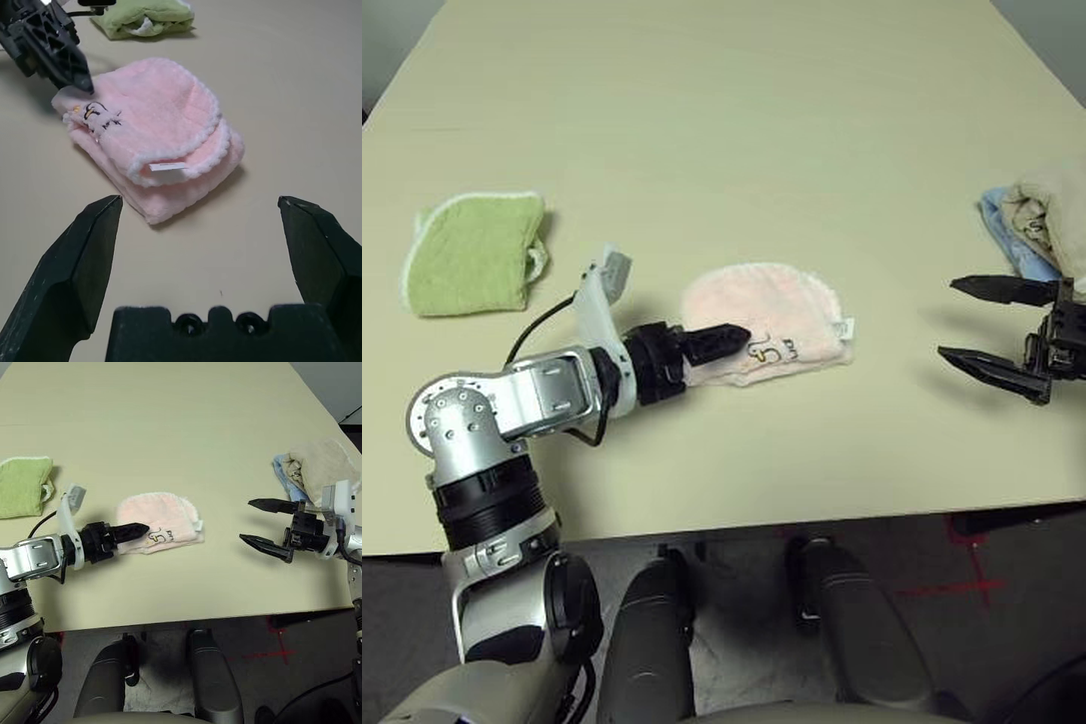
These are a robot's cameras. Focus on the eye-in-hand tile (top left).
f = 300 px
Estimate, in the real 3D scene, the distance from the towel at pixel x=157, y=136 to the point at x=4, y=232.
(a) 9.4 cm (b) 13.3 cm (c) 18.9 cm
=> b
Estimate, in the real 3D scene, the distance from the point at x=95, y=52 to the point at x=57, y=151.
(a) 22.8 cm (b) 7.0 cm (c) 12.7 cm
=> a
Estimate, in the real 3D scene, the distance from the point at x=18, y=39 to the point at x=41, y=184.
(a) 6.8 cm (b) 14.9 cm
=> b
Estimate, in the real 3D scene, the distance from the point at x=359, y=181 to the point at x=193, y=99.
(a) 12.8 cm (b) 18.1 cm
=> b
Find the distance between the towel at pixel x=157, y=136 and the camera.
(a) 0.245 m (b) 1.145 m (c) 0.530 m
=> a
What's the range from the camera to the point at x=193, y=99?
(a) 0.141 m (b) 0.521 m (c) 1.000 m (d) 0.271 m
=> d
